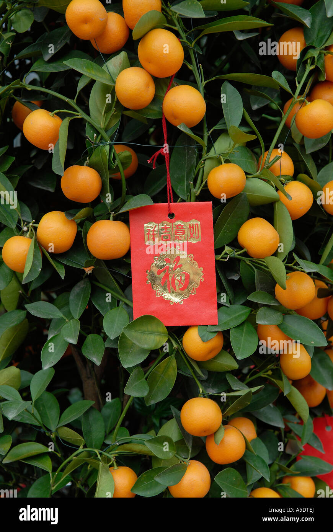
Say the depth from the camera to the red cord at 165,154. around 57.1 cm
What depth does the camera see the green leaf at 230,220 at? around 56.8 cm
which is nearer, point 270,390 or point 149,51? point 149,51
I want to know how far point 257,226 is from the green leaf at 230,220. around 2.8 cm
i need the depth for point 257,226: around 55.2 cm
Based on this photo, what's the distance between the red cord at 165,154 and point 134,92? around 6.7 cm
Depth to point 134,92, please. around 53.2 cm
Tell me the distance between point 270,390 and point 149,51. around 34.8 cm
